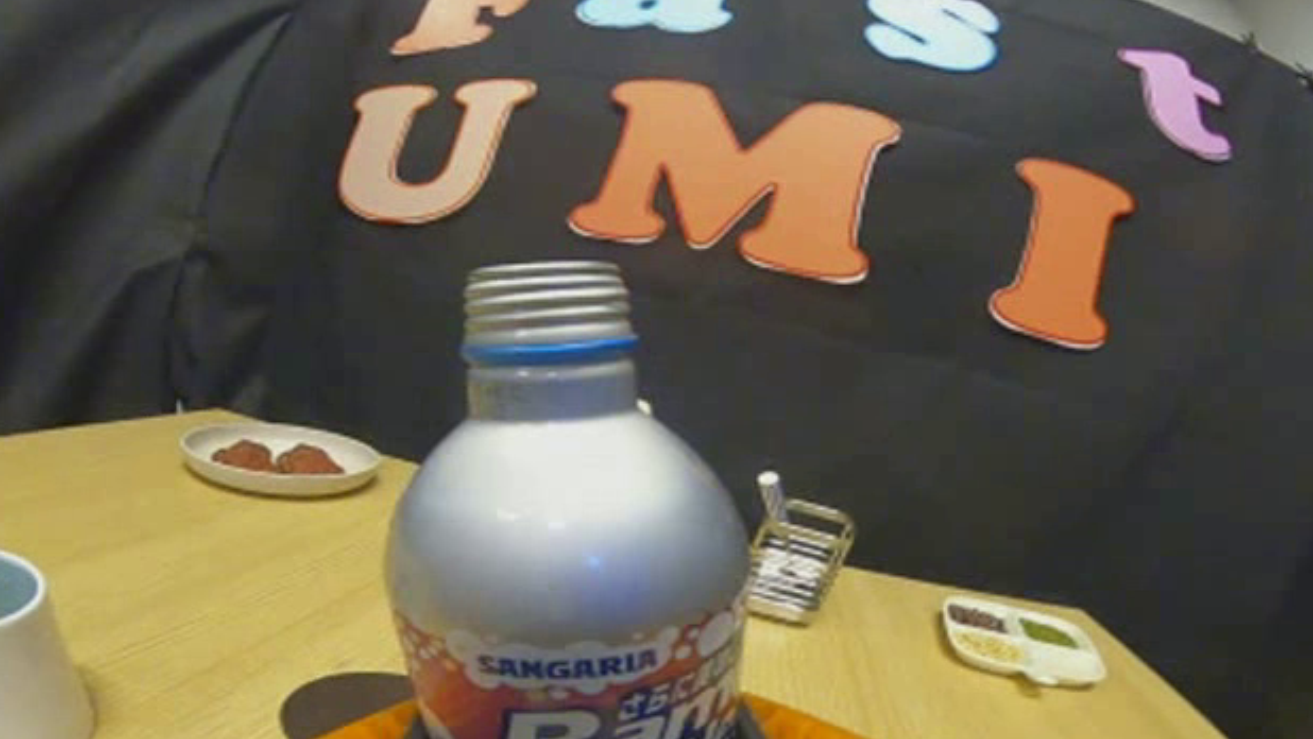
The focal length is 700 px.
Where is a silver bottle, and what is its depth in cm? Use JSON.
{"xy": [570, 563], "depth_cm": 9.6}
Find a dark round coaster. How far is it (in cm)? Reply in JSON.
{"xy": [336, 703], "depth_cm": 32.9}
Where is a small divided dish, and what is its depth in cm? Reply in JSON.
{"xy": [1022, 640], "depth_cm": 54.8}
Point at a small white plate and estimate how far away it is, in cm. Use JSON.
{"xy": [279, 457], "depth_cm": 67.9}
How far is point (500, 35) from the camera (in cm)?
80.8
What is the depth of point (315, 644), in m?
0.39
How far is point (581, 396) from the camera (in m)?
0.10
